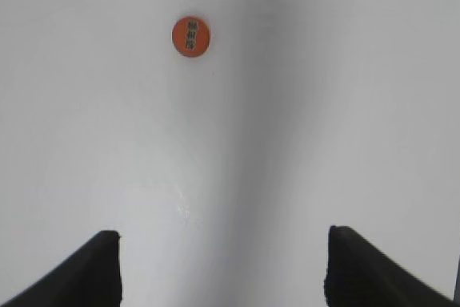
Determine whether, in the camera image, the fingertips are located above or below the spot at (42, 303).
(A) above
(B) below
A
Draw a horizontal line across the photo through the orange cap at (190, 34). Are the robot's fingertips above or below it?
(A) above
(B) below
B
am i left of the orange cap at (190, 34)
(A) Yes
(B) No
B
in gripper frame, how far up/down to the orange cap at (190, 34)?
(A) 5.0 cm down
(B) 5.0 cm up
B
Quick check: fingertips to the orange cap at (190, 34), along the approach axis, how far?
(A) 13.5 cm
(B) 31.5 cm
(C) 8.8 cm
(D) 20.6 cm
D
